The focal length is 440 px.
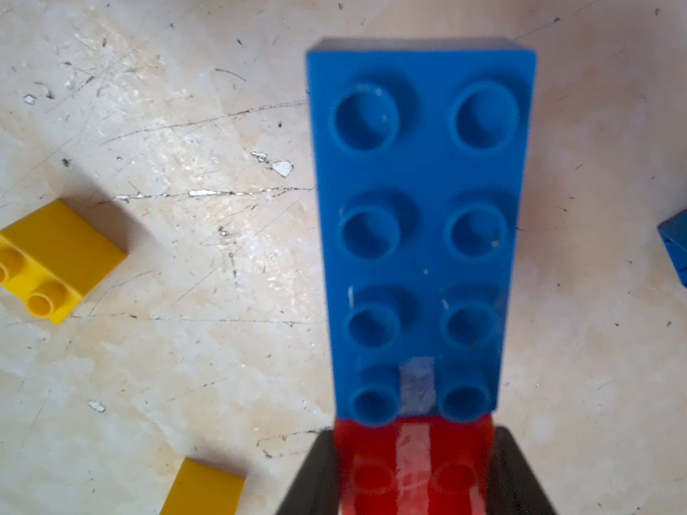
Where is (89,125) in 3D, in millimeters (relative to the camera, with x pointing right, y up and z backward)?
(-90, 45, -167)

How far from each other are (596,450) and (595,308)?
8.2 centimetres

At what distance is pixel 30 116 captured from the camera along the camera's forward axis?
0.168 metres

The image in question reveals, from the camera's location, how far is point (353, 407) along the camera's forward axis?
8.1 centimetres

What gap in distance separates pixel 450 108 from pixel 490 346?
0.040 metres

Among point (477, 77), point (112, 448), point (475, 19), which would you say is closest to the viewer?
point (477, 77)

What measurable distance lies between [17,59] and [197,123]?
0.061 meters

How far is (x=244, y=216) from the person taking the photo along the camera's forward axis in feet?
0.583

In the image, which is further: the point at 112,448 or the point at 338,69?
the point at 112,448

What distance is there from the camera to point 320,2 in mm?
141

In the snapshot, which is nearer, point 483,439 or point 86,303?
point 483,439

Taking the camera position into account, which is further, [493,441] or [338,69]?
[493,441]

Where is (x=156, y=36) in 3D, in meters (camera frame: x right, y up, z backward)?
(-0.062, 0.070, -0.151)

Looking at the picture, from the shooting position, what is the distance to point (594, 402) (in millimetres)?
206

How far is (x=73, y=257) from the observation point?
17.0 cm

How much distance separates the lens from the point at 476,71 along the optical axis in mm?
57

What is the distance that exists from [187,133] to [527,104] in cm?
13.7

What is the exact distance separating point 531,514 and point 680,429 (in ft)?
0.657

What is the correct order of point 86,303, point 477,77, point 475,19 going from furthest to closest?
point 86,303, point 475,19, point 477,77

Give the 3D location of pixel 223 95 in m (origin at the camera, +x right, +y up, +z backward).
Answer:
(-0.041, 0.054, -0.158)

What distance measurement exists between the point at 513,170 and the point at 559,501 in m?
0.239

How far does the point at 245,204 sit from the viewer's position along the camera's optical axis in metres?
0.176

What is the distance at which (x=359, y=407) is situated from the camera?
0.270 feet
